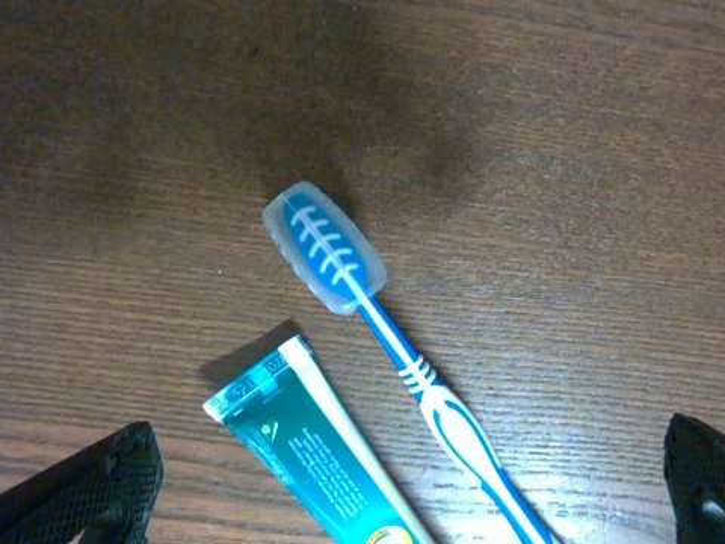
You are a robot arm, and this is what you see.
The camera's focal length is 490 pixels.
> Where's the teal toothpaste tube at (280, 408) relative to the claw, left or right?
left
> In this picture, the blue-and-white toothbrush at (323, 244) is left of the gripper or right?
left
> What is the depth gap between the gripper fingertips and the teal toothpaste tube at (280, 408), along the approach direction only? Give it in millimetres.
43
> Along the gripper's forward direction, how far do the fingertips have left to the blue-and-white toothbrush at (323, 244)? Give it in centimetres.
4.7
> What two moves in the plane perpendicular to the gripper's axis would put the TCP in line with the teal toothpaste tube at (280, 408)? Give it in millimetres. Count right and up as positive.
(-34, -27)
